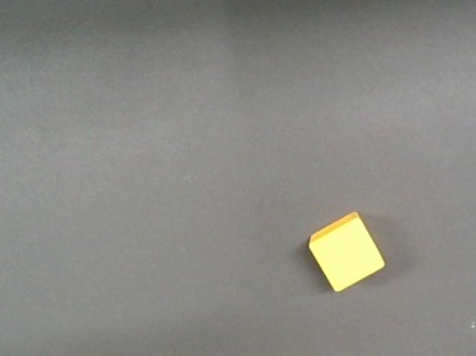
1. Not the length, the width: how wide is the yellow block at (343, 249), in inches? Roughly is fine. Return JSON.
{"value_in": 2}
